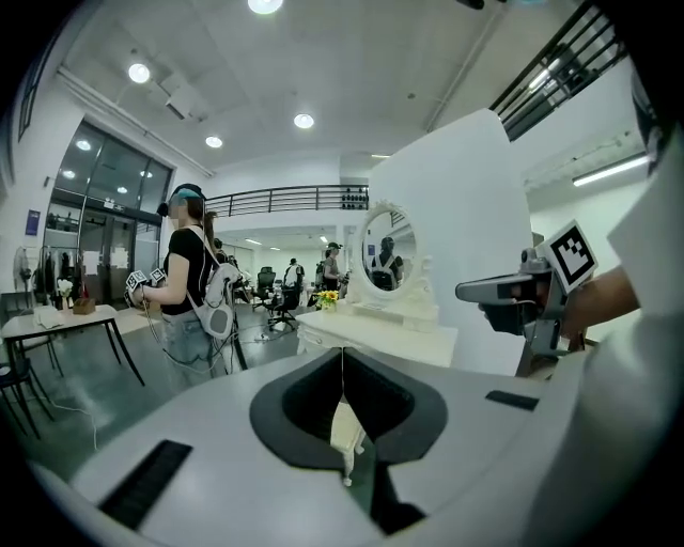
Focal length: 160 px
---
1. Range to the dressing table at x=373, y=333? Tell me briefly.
From where the picture was taken, the dressing table at x=373, y=333 is about 0.83 metres away.
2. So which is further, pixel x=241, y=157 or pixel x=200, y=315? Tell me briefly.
Of pixel x=241, y=157 and pixel x=200, y=315, the one sitting further away is pixel x=241, y=157.
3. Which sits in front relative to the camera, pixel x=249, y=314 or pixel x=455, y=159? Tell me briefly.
Between pixel x=249, y=314 and pixel x=455, y=159, the one closer to the camera is pixel x=455, y=159.
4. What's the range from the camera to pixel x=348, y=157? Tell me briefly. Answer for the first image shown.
The estimated depth of pixel x=348, y=157 from the camera is 4.96 metres.
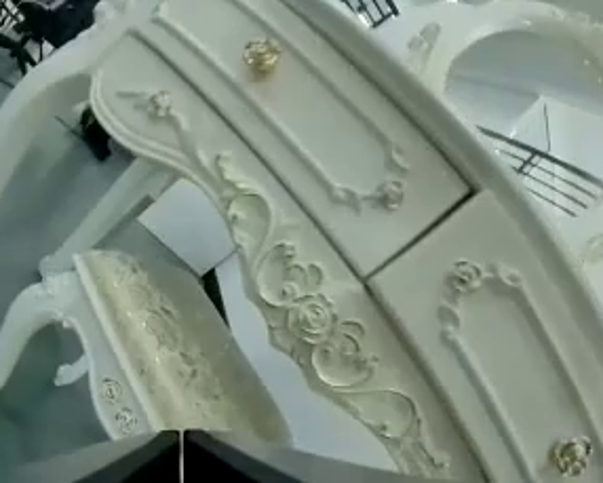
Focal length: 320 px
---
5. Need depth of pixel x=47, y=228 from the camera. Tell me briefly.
Measured from the camera, pixel x=47, y=228 is 0.81 metres away.
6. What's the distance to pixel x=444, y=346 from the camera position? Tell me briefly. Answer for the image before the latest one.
The camera is separated from pixel x=444, y=346 by 0.63 metres.
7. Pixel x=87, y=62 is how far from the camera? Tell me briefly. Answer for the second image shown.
The distance between the lens and pixel x=87, y=62 is 0.32 metres.
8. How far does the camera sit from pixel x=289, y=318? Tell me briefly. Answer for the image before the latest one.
Pixel x=289, y=318 is at a depth of 2.97 metres.
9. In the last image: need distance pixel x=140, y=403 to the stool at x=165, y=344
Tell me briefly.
Between pixel x=140, y=403 and the stool at x=165, y=344, the distance is 0.07 metres.
